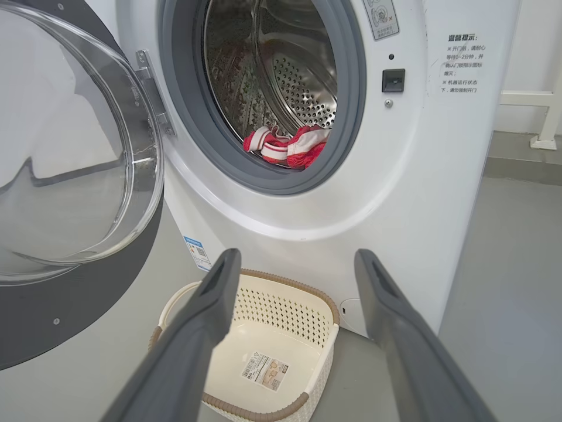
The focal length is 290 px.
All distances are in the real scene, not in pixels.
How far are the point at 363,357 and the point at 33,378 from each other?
0.667 metres

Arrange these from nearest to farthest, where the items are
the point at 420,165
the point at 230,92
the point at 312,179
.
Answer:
the point at 420,165
the point at 312,179
the point at 230,92

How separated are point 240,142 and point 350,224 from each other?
265 mm

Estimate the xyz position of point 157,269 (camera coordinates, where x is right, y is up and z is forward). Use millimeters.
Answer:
(-347, -166, 811)

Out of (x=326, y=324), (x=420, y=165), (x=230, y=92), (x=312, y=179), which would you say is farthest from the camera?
(x=230, y=92)

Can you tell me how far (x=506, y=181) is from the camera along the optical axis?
86.5cm

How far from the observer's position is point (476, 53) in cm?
21.8

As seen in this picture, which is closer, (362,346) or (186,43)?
(186,43)

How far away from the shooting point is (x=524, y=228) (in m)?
0.695

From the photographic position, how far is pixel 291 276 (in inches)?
20.84

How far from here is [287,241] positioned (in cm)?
47.9

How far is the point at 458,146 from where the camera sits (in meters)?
0.261

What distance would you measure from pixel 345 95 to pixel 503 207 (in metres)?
0.728

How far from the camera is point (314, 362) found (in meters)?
0.504

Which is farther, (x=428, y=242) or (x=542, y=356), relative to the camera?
(x=542, y=356)

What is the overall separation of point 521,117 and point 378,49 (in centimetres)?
91.4

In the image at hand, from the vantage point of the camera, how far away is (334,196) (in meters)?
0.397

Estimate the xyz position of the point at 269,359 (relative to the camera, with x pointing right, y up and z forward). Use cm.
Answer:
(-2.1, -27.3, 52.3)

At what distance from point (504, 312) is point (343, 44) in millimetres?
566

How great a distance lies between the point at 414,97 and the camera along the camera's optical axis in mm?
273

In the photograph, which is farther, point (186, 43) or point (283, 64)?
point (283, 64)

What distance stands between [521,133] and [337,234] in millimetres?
914

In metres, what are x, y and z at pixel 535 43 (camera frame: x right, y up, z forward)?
(0.720, 0.475, 0.761)
